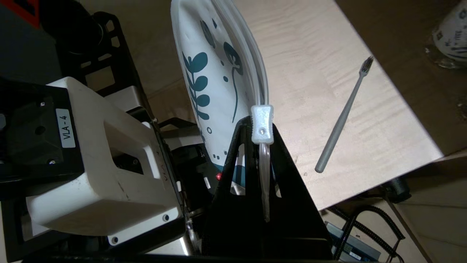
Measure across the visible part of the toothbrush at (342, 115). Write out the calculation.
Real size ~ 17.8 cm
Edge pixels: (317, 172), (370, 56)
Apparent size = sqrt((370 - 317)**2 + (172 - 56)**2) = 128 px
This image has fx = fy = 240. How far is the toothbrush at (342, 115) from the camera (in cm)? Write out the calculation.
Depth = focal length * real size / apparent size = 240 * 17.8 / 128 = 33.4 cm
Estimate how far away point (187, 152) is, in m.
0.892
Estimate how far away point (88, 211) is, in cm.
22.5
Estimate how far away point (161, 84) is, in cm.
128.0
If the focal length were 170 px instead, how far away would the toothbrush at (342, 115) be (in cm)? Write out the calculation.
Depth = focal length * real size / apparent size = 170 * 17.8 / 128 = 23.6 cm
